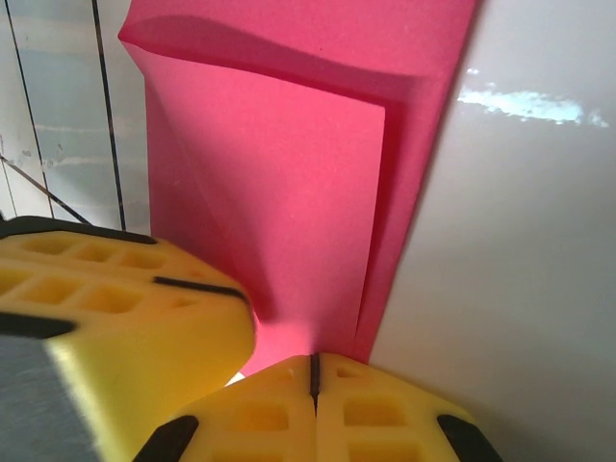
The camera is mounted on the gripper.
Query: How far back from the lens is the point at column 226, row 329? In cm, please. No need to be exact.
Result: 9 centimeters.
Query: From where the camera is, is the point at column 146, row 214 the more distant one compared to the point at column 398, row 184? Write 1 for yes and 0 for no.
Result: 1
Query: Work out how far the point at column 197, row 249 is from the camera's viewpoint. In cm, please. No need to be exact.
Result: 12 centimeters.
